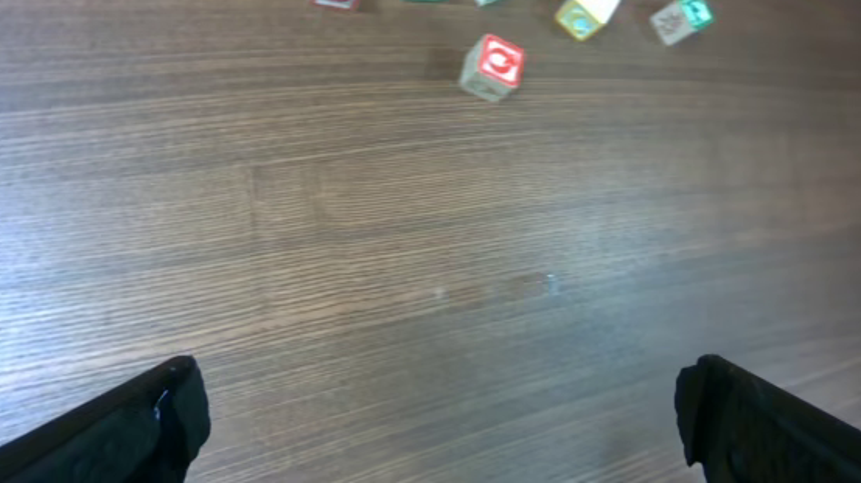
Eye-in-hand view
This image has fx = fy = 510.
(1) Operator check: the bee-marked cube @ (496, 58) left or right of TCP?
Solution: To line up with the bee-marked cube @ (496, 58), the gripper must shift right.
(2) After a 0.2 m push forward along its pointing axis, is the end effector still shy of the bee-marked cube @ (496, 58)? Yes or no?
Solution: Yes
